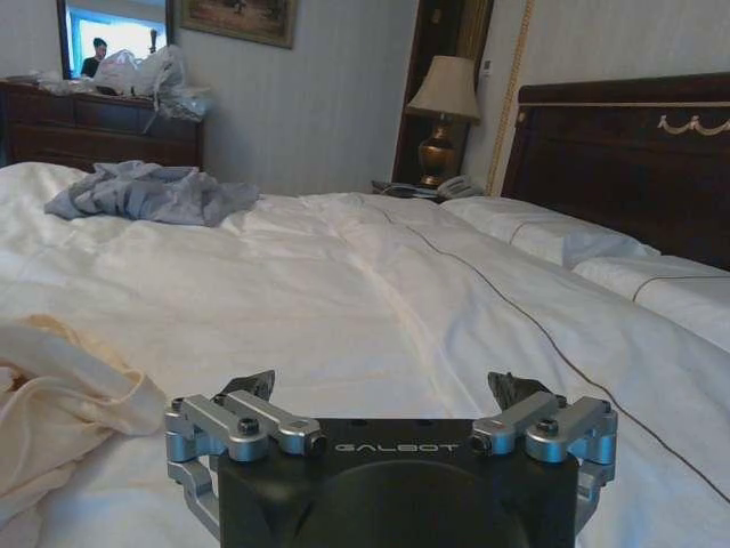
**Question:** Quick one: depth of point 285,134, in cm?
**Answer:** about 361 cm

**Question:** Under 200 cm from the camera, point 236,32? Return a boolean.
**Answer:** false

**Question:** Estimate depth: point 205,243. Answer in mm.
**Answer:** about 1020 mm

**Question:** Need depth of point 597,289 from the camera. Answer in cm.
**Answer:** about 87 cm

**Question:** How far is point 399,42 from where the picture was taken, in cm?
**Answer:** about 360 cm

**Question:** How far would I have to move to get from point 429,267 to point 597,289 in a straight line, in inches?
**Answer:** about 13 in

